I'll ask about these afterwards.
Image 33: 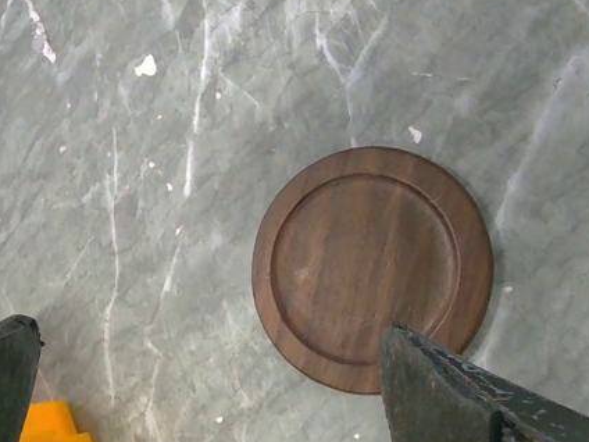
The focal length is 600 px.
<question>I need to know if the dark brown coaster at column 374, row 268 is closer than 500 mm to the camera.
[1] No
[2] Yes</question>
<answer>2</answer>
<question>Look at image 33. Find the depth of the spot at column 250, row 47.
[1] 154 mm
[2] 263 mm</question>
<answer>2</answer>
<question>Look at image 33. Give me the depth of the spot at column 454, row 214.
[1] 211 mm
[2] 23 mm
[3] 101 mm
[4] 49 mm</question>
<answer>1</answer>
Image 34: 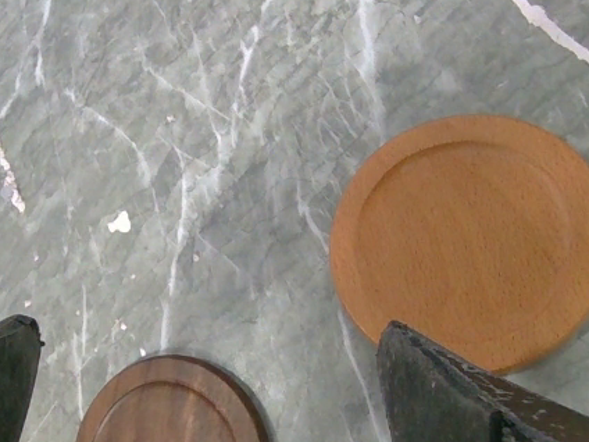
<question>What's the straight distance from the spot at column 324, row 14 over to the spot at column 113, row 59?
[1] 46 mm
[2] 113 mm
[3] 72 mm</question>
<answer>2</answer>
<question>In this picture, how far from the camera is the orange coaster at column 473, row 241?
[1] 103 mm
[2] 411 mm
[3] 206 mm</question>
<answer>3</answer>
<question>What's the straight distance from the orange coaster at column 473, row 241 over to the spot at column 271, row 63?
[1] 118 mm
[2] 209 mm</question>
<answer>1</answer>
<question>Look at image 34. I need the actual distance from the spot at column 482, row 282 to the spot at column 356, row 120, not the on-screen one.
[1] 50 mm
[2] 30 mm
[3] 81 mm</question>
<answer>3</answer>
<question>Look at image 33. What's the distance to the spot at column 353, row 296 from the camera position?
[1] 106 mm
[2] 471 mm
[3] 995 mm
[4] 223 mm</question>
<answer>4</answer>
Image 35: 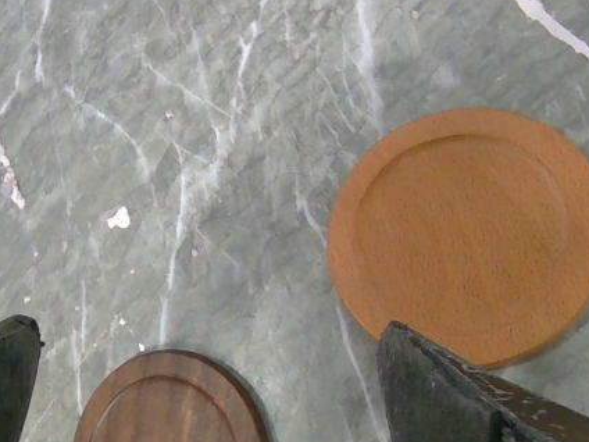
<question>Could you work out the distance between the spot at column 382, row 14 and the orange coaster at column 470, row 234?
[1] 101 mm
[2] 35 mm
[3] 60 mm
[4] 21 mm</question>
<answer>1</answer>
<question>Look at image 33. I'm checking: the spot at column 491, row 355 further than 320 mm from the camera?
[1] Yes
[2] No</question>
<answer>2</answer>
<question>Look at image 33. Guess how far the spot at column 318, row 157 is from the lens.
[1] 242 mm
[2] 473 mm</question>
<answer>1</answer>
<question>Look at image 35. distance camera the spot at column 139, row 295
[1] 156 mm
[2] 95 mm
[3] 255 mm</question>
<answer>3</answer>
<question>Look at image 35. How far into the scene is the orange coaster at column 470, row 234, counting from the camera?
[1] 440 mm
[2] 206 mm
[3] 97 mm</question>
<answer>2</answer>
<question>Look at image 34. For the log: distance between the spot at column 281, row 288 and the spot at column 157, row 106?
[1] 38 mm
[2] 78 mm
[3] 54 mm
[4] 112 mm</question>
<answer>4</answer>
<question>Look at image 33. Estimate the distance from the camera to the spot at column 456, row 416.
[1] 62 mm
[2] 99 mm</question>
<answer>2</answer>
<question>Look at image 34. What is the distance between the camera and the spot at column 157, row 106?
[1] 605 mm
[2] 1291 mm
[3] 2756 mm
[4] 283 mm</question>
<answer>4</answer>
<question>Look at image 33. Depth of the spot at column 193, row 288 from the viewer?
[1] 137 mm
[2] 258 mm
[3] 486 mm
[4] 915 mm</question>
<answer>2</answer>
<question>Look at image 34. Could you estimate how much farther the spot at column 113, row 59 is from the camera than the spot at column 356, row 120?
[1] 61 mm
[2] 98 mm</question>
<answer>1</answer>
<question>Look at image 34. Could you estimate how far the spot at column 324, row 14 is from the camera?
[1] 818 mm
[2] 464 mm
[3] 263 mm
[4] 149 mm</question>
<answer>3</answer>
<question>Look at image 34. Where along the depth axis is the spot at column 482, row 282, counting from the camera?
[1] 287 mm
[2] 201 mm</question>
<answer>2</answer>
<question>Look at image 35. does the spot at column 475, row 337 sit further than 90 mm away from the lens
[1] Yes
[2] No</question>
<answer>1</answer>
